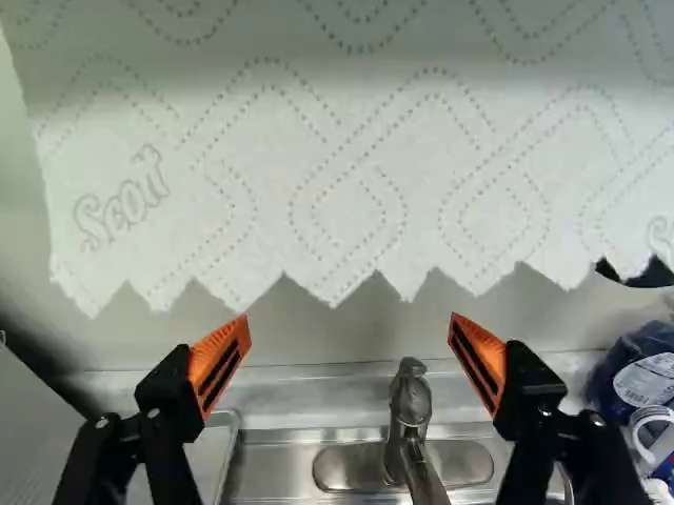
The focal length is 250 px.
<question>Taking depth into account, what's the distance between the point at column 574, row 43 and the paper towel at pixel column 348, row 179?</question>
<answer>Approx. 0.064 m.</answer>
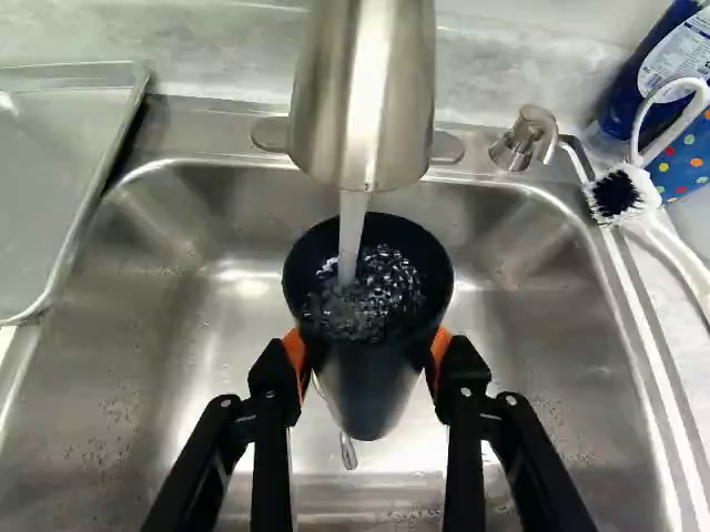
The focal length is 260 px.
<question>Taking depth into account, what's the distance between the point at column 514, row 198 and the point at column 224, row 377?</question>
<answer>Approx. 0.471 m.</answer>
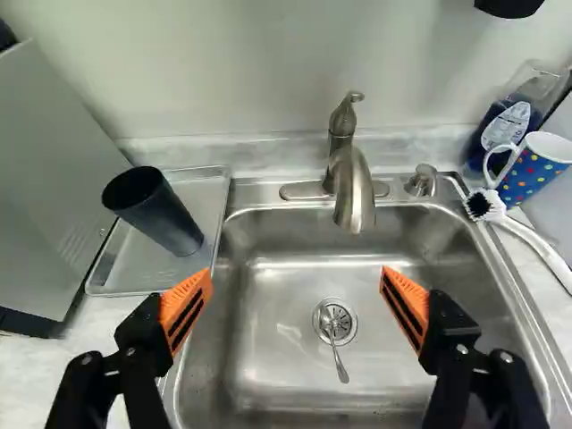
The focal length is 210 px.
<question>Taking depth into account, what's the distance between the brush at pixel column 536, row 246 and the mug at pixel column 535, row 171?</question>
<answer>Approx. 0.141 m.</answer>
